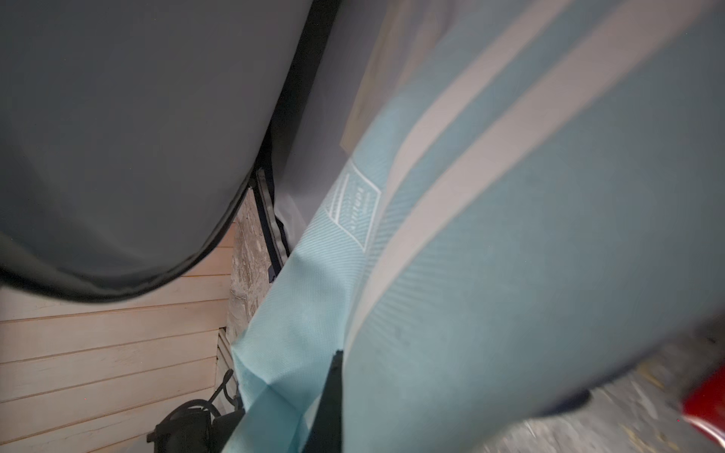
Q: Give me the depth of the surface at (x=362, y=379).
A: 0.077 meters
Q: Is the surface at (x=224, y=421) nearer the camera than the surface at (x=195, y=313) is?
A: Yes
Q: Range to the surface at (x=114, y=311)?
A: 0.561 meters
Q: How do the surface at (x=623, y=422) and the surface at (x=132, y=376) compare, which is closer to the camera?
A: The surface at (x=623, y=422)
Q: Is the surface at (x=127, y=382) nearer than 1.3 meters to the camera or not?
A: Yes
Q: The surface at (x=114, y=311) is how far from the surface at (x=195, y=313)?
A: 0.160 meters
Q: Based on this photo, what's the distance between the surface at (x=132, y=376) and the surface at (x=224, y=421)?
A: 0.347 meters
